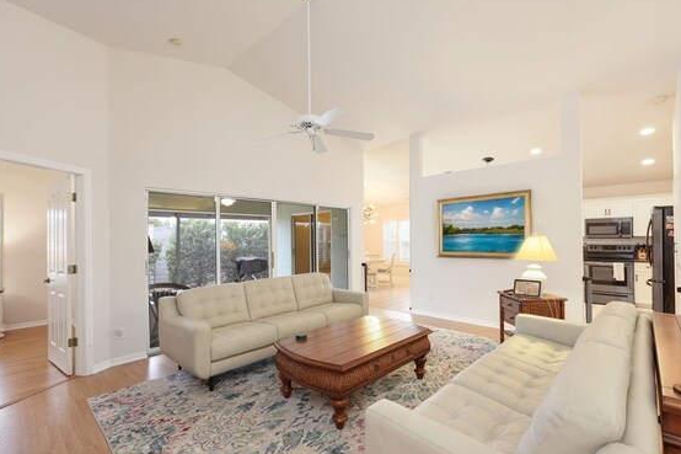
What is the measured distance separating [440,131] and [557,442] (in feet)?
16.4

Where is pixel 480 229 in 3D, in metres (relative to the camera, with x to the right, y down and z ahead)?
(2.10, 0.04, 4.81)

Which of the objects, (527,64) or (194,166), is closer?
(527,64)

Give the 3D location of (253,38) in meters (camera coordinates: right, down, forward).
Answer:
(-1.04, -2.26, 4.02)

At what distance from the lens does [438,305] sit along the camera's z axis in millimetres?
5336

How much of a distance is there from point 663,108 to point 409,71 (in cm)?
318

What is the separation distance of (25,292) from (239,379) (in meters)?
4.49

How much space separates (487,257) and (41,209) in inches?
278

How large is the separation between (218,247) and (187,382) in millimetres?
1904

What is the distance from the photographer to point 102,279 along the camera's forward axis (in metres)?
3.58

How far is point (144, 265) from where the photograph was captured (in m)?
3.93

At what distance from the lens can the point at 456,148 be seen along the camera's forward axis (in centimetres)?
595

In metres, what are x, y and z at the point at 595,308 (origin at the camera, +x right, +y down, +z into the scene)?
(4.56, 1.46, 5.63)

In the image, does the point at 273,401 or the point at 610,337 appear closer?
the point at 610,337

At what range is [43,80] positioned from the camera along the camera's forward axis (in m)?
3.18

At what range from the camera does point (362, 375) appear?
7.95 feet

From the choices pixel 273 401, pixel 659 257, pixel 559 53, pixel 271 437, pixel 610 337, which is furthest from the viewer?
pixel 659 257

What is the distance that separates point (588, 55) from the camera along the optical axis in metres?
3.33

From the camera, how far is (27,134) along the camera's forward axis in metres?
3.03

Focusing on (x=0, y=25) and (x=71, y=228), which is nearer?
(x=0, y=25)

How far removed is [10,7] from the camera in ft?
9.76

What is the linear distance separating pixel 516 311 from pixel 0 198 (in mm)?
7353

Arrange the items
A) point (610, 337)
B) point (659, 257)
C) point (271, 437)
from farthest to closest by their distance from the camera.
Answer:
point (659, 257)
point (271, 437)
point (610, 337)
